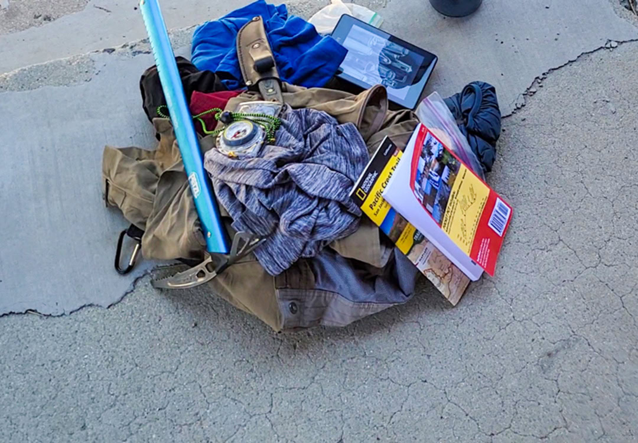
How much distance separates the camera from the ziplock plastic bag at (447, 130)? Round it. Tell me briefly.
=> 1.5 m from the camera.
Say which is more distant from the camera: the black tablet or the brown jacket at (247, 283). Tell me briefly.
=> I think the black tablet.
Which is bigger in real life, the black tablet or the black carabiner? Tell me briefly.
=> I think the black tablet.
